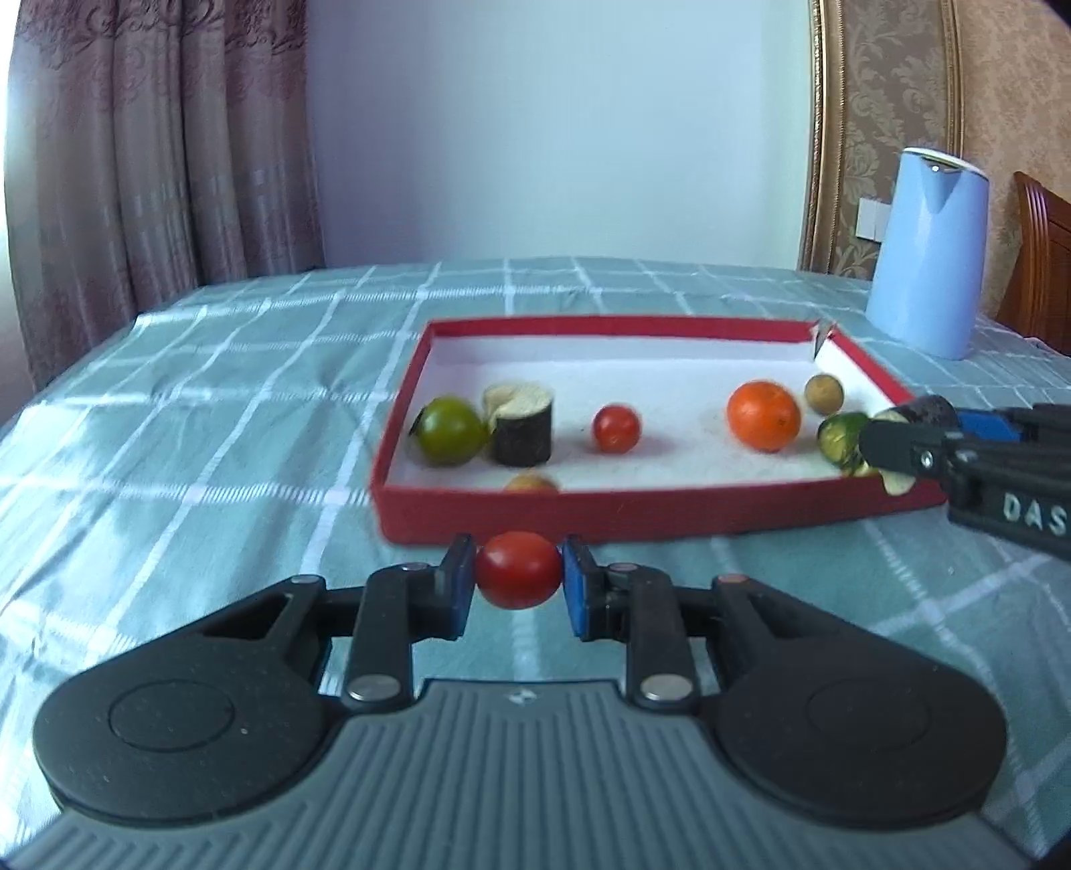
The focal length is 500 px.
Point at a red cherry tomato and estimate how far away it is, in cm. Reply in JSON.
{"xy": [519, 571], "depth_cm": 13.9}
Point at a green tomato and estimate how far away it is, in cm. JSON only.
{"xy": [450, 432], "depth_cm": 24.7}
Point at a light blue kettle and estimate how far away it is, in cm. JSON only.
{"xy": [928, 255], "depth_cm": 39.5}
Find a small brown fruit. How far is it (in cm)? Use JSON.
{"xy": [824, 393], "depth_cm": 29.1}
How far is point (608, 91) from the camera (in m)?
0.94
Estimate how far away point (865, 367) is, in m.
0.31
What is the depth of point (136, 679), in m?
0.05
